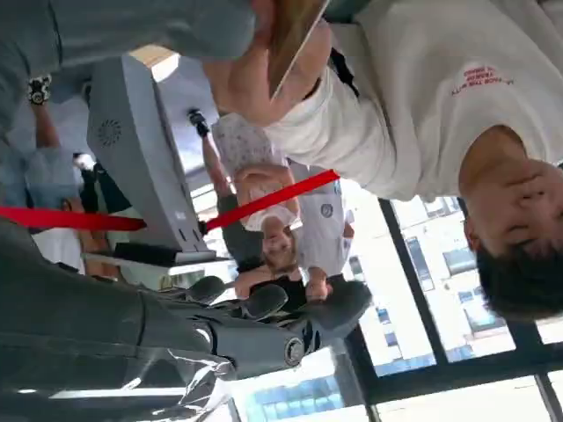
Prompt: What depth does the camera see the surface at (153, 241) at, in cm? No need to be exact.
Response: 125

Prompt: Check whether the distance from the camera to the surface at (135, 146) is below 90 centimetres. (yes/no)
Response: No.

Prompt: Range to the surface at (136, 168), in cm? No need to be exact.
Response: 126

Prompt: please estimate depth for the surface at (183, 221)
Answer in cm. No need to be exact.
Response: 132

Prompt: What's the distance to the surface at (66, 98) from the camera position, in cm? No need to be exact.
Response: 194

